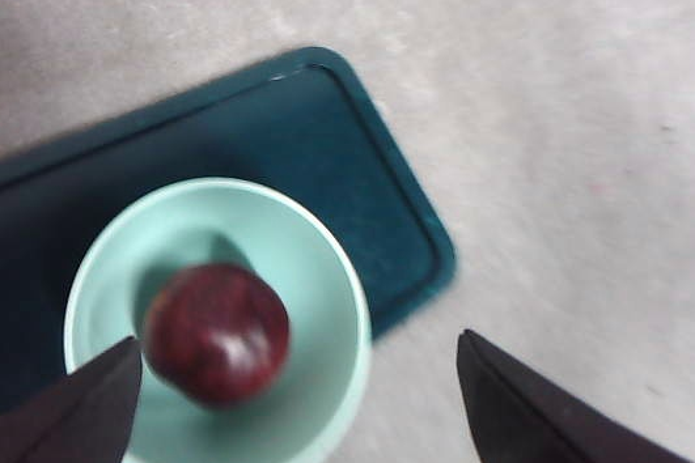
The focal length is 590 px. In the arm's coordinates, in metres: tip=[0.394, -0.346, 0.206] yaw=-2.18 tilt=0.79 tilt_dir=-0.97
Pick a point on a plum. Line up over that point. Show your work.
Plum: at (219, 332)
Going straight down, the gripper lands at: (193, 394)
Offset right in the picture ≈ 0.007 m
Offset up in the picture ≈ 0.025 m
Picture right, in the arm's axes = (cos(yaw), sin(yaw)) = (cos(-2.18), sin(-2.18)) = (-0.572, -0.820)
Picture up, in the arm's axes = (-sin(yaw), cos(yaw)) = (0.820, -0.572)
Move = offset right · picture right + offset up · picture up = 0.007 · (-0.572, -0.820) + 0.025 · (0.820, -0.572) = (0.016, -0.020) m
Target = tip + move = (0.394, -0.346) + (0.016, -0.020) = (0.410, -0.366) m
Length of the move = √(0.016² + (-0.020)²) = 0.026 m
Lined up before the move (within 0.02 m)? 0.026 ≥ 0.02, so no
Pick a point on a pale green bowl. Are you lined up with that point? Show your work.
Pale green bowl: at (331, 274)
Going straight down, the gripper lands at: (193, 394)
Offset right in the picture ≈ 0.057 m
Offset up in the picture ≈ 0.052 m
Picture right, in the arm's axes = (cos(yaw), sin(yaw)) = (cos(-2.18), sin(-2.18)) = (-0.572, -0.820)
Picture up, in the arm's axes = (-sin(yaw), cos(yaw)) = (0.820, -0.572)
Move = offset right · picture right + offset up · picture up = 0.057 · (-0.572, -0.820) + 0.052 · (0.820, -0.572) = (0.010, -0.076) m
Target = tip + move = (0.394, -0.346) + (0.010, -0.076) = (0.404, -0.422) m
Length of the move = √(0.010² + (-0.076)²) = 0.077 m
Lined up (within 0.02 m)? 0.077 ≥ 0.02, so no
